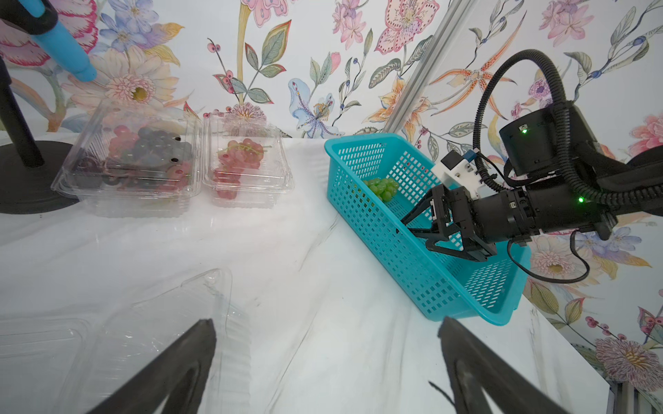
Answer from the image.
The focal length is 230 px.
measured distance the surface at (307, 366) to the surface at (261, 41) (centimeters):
47.7
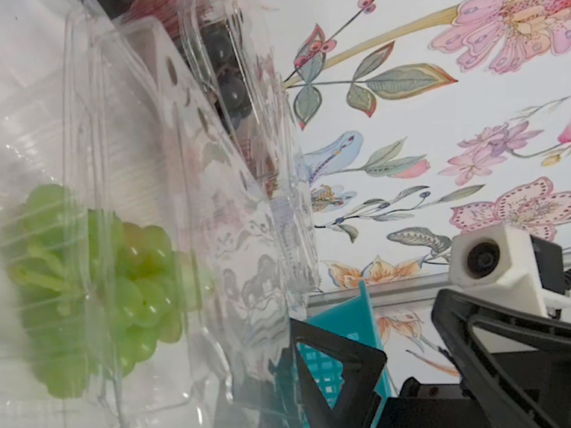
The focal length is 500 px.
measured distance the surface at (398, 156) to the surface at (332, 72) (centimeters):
16.1
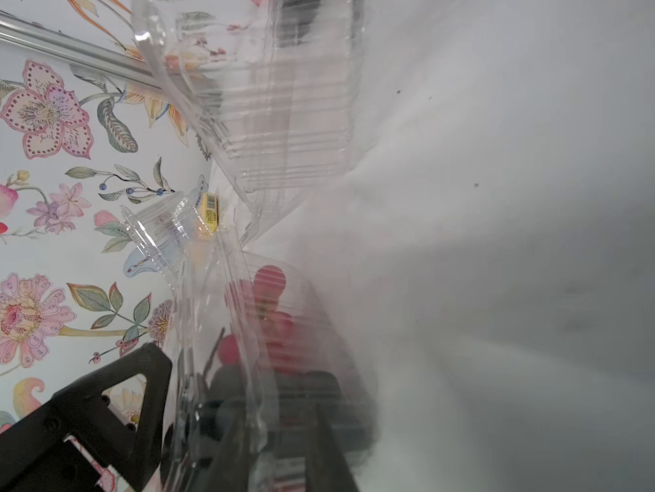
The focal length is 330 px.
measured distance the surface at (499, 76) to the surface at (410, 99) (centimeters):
3.9
